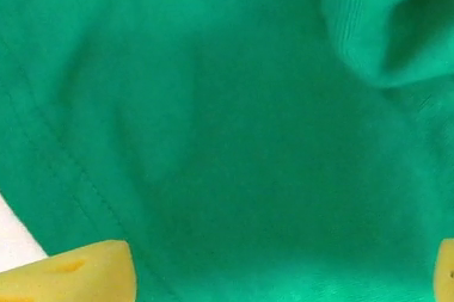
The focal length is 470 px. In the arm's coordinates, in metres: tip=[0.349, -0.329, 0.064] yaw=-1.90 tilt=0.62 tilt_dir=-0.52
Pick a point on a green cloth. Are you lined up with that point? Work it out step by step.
Green cloth: at (267, 42)
Going straight down, the gripper lands at: (264, 234)
Error right in the image: about 0.001 m
Error up in the image: about 0.056 m
Image right, in the arm's axes = (cos(yaw), sin(yaw)) = (cos(-1.90), sin(-1.90)) = (-0.323, -0.946)
Image up, in the arm's axes = (-sin(yaw), cos(yaw)) = (0.946, -0.323)
Move = error right * image right + error up * image up = 0.001 * (-0.323, -0.946) + 0.056 * (0.946, -0.323) = (0.053, -0.019) m
New position = tip + move = (0.349, -0.329) + (0.053, -0.019) = (0.402, -0.348) m
Length of the move = sqrt(0.053^2 + (-0.019)^2) = 0.056 m
Lined up (within 0.02 m)? 0.056 >= 0.02, so no
